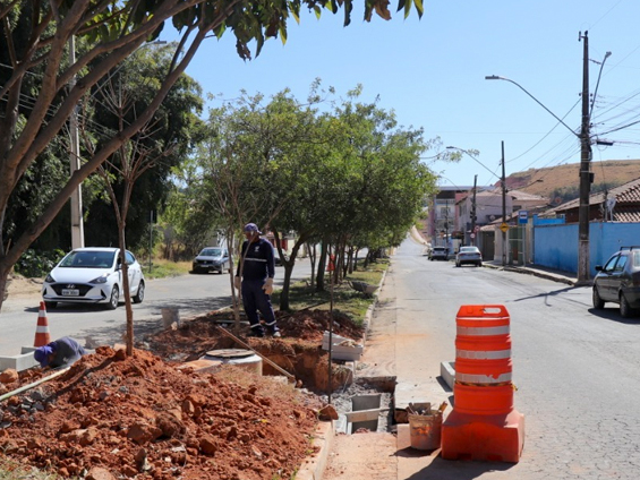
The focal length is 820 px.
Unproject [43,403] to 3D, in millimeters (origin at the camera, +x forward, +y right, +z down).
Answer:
(6242, -2141, 1267)

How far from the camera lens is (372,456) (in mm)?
6895

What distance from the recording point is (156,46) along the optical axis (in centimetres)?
1738

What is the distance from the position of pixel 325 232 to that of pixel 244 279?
238 inches

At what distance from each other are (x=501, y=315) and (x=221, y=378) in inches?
111

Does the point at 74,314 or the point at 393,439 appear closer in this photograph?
the point at 393,439

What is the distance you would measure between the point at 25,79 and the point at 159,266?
18.3 m

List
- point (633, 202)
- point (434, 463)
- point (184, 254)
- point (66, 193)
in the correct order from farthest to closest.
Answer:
1. point (184, 254)
2. point (633, 202)
3. point (434, 463)
4. point (66, 193)

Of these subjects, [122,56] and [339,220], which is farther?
[339,220]

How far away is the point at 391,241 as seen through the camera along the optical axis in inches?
1394

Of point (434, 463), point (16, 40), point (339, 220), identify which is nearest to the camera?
point (434, 463)

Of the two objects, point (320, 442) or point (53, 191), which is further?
point (53, 191)

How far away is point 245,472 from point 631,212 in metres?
41.7

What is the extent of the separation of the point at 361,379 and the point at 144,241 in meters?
32.3

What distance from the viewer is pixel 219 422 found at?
626 centimetres

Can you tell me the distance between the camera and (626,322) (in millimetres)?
17107

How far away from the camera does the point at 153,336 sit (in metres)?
12.7

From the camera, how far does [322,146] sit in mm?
15917

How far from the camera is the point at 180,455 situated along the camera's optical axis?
5.33m

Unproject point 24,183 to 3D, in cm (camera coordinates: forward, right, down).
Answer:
(2900, -1052, -200)

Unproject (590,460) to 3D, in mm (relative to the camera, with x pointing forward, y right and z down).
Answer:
(6574, 2148, 1752)

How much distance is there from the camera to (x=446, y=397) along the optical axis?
917 centimetres

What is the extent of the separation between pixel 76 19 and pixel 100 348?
395cm
